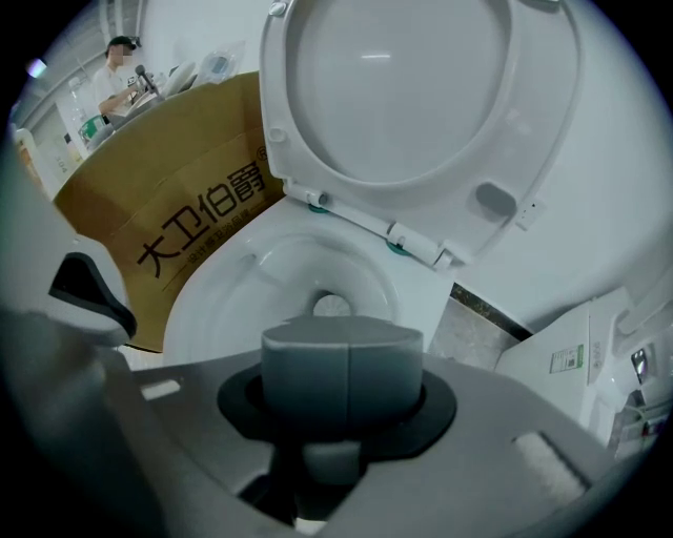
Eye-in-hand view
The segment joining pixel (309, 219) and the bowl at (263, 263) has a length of 13.5cm.
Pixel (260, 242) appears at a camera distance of 28.5cm.
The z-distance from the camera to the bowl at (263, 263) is 31.2cm.
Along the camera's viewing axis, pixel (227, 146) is 23.7cm out.
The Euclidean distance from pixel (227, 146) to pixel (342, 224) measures 29.0cm.
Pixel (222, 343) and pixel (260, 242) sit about 20.9cm from each other.
